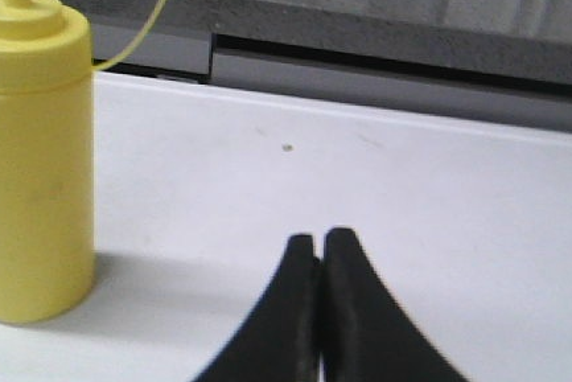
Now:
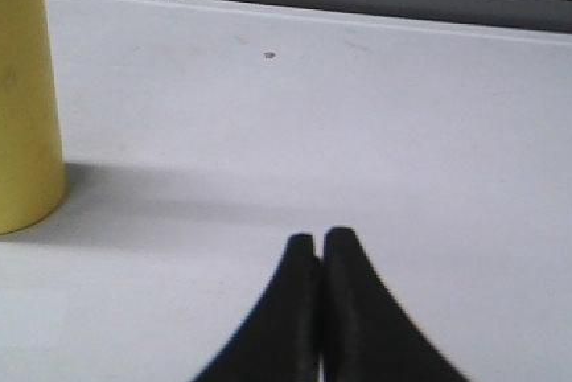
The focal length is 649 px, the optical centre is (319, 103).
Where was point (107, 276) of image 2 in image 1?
[127, 369]
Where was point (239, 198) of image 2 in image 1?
[251, 295]
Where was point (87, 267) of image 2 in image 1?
[110, 359]
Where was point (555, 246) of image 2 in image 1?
[545, 358]
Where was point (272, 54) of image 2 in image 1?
[290, 147]
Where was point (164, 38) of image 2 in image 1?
[191, 129]
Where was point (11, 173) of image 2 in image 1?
[49, 269]
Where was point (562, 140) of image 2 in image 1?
[559, 248]
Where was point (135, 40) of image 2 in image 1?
[165, 130]
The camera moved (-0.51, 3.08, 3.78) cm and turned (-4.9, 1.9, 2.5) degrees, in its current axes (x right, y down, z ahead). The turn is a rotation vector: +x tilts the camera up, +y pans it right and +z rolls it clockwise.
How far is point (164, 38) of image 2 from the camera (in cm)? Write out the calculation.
Match in image 1: (191, 129)
Lens distortion: small
With the camera's turn undone = (191, 129) rotated by (4.9, -1.9, -2.5) degrees = (169, 80)
Shift in y = 80 − 38 = 42 px
Pixels from centre = 80 − 103 = -23 px
Depth = (focal length × move down − pixels from centre × move ahead) / shift = (649 × 3.08 − (-23) × 3.78) / 42 = (1998.92 − (-86.94)) / 42 = 2085.86 / 42 = 49.7 cm
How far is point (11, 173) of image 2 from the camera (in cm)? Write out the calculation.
Match in image 1: (49, 269)
Lens distortion: small
With the camera's turn undone = (49, 269) rotated by (4.9, -1.9, -2.5) degrees = (35, 225)
Shift in y = 225 − 173 = 52 px
Pixels from centre = 225 − 103 = 122 px
Depth = (focal length × move down − pixels from centre × move ahead) / shift = (649 × 3.08 − 122 × 3.78) / 52 = (1998.92 − 461.16) / 52 = 1537.76 / 52 = 29.6 cm
